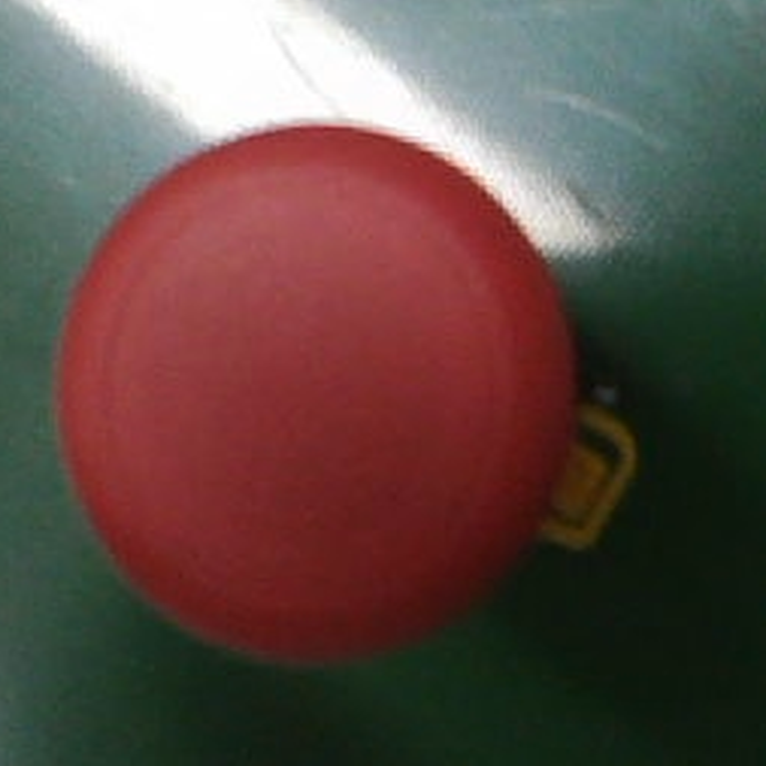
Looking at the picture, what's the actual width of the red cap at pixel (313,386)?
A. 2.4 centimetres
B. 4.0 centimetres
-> B
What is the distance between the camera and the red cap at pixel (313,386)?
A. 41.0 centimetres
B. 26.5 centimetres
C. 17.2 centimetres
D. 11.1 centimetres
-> D
